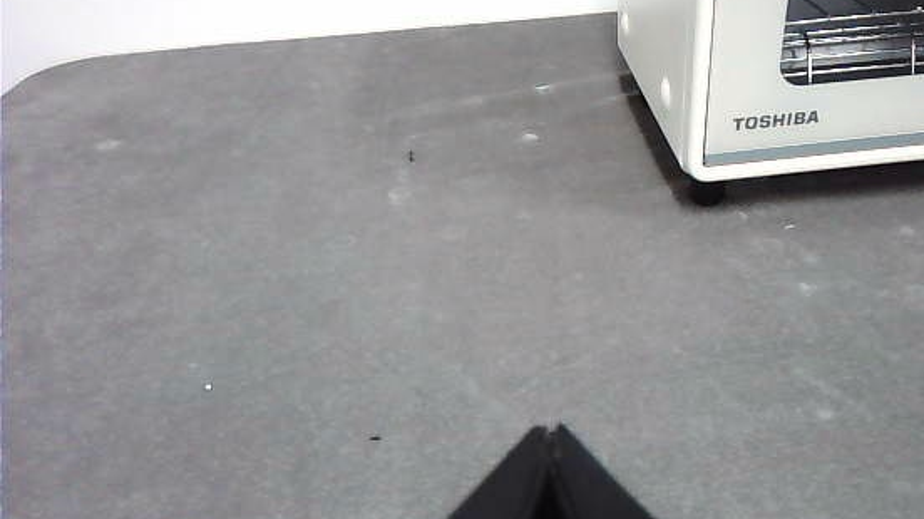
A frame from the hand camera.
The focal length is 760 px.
Relative to my gripper, is the oven located at (837, 46) on the left or the right? Answer: Right
Distance from the jaw tips to the oven located at (837, 46) along the approach axis in inches? No need to be exact. Say it as you would aloud. Answer: Ten inches
